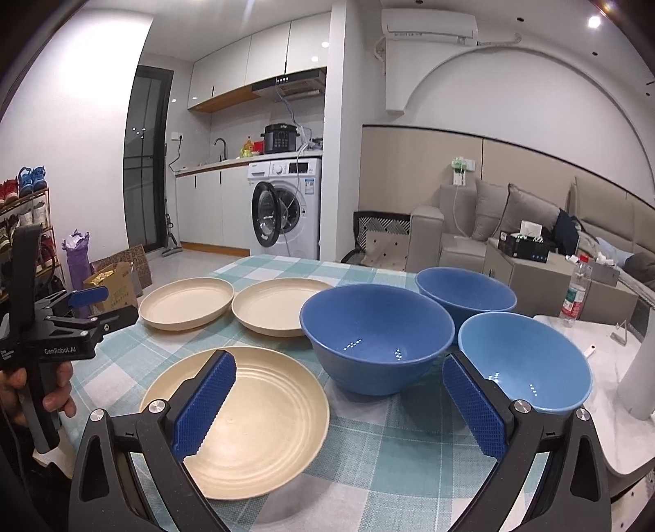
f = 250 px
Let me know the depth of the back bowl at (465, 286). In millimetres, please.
Approx. 414 millimetres.
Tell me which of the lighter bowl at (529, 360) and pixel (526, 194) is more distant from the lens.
Pixel (526, 194).
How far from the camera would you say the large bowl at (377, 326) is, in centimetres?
Approx. 33.3 centimetres.
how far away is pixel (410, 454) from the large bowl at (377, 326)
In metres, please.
Approx. 0.178 metres.
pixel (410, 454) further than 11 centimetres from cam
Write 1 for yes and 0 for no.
1
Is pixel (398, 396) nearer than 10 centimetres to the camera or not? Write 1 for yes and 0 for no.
0
